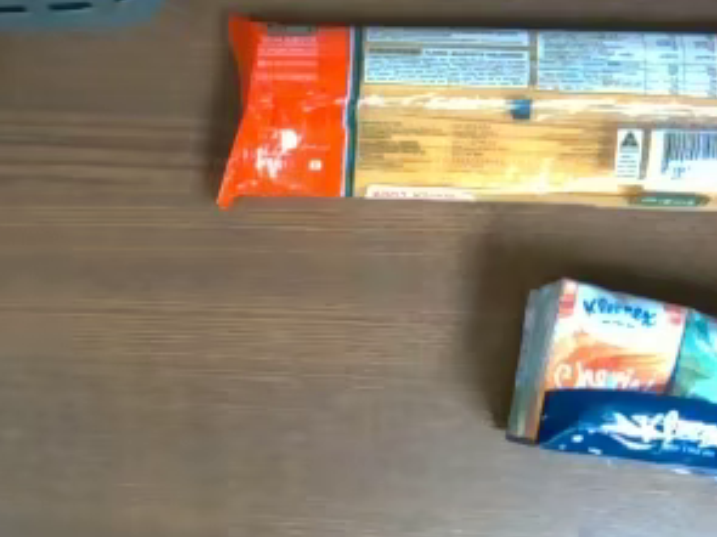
<question>how far away is the spot at pixel (x=256, y=511) from the camera in this shot
Tell me briefly.</question>
<answer>Roughly 15.2 inches.</answer>
<question>Tell me how far into the scene the spot at pixel (x=458, y=336) sits, measured from the camera. Tell me briefly.</question>
<answer>15.9 inches, roughly.</answer>
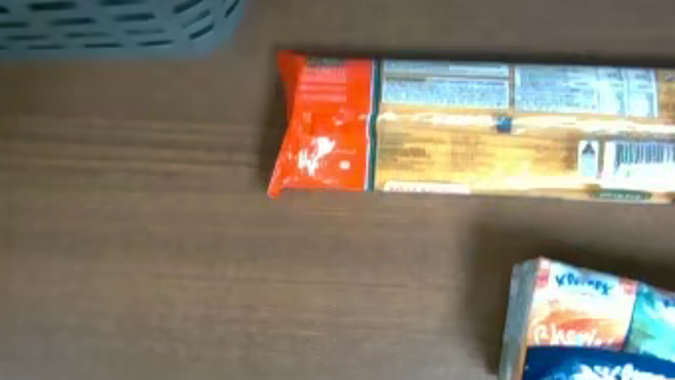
<question>how far away is the spot at pixel (x=596, y=133) from the camera in this shot
Tell me briefly.</question>
<answer>Roughly 15.4 inches.</answer>
<question>Tell me how far into the scene the spot at pixel (x=52, y=307) sits, measured from the camera. Tell me briefly.</question>
<answer>15.9 inches, roughly.</answer>
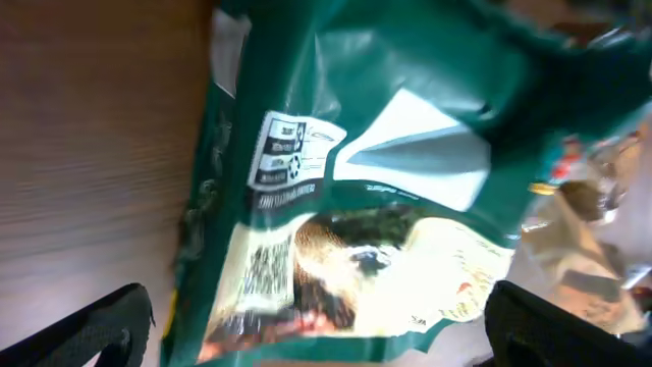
<question>how far away is the spot at pixel (x=49, y=269) from the camera in this shot
Tell me briefly.</question>
<answer>Roughly 6.0 inches.</answer>
<question>Tell me how far into the scene the spot at pixel (x=177, y=102) sits, measured from the camera. Tell me briefly.</question>
<answer>5.7 inches, roughly.</answer>
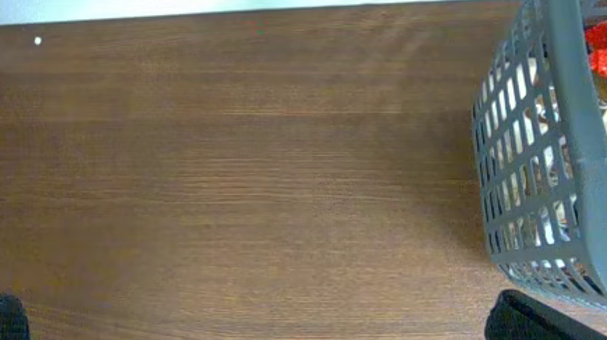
<question>how far away is the spot at pixel (x=151, y=41) from the camera in this shot
Tell me briefly.</question>
<answer>Roughly 22.6 inches.</answer>
<question>Tell me how far into the scene the spot at pixel (x=7, y=332) sits, measured from the camera. Tell me briefly.</question>
<answer>3.2 inches, roughly.</answer>
